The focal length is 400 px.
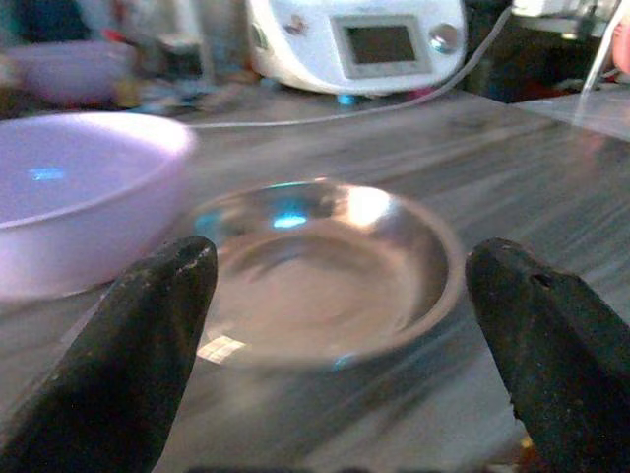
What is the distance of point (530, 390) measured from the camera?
0.074 metres

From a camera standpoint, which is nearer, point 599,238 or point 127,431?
point 127,431

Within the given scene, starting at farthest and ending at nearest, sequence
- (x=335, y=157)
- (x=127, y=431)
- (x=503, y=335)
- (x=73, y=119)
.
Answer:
(x=335, y=157) > (x=73, y=119) > (x=503, y=335) > (x=127, y=431)

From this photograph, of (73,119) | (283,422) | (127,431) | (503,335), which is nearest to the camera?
(127,431)

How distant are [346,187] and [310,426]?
151 millimetres

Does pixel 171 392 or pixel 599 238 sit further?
pixel 599 238

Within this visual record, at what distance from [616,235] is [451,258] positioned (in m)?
0.171

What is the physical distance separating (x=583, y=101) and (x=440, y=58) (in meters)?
0.285

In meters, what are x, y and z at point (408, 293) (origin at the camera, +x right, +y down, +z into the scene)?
(0.048, 0.031, 0.214)

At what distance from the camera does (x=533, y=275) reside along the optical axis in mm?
78

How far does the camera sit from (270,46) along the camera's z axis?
1.764 ft

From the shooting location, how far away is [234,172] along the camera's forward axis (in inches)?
13.55

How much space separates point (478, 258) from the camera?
0.097 metres

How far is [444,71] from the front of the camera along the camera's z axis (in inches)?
21.77

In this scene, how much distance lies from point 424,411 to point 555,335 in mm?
107

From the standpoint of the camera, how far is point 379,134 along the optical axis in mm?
467

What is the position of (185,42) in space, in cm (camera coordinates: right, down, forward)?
(-18.0, -26.1, 54.1)

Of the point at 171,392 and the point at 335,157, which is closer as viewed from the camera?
the point at 171,392

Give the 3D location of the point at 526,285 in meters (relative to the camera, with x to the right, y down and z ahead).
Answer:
(0.040, 0.010, 0.077)

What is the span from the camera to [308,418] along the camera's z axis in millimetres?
154

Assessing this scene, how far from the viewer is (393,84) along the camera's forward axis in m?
0.525

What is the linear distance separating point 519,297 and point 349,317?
12.6 centimetres

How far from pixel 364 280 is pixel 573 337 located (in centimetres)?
15.9
